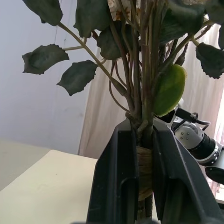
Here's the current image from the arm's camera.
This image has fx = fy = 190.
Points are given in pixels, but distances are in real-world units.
d(the point at column 117, row 18, the point at column 131, row 86) - 3.5 cm.
range the point at column 101, row 160 to the point at column 158, row 33 - 5.8 cm.
depth of the point at column 131, row 49 - 8.6 cm.
depth at the point at column 158, row 33 - 7.7 cm.
camera depth of the point at column 131, row 86 - 8.8 cm.
Euclidean the point at column 111, row 7–the point at column 195, row 18 - 4.1 cm.
